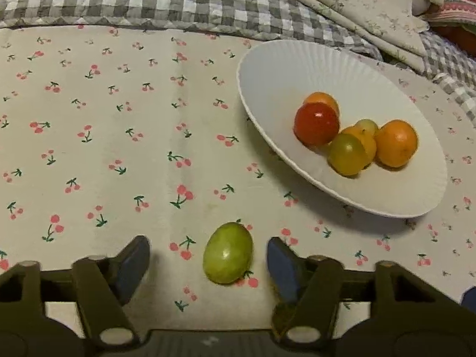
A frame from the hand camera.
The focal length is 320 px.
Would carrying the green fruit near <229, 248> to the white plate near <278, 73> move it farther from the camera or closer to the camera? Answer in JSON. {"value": "farther"}
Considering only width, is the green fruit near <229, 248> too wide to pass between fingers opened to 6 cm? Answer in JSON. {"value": false}
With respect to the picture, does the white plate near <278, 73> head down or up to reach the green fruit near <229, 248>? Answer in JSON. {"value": "down"}
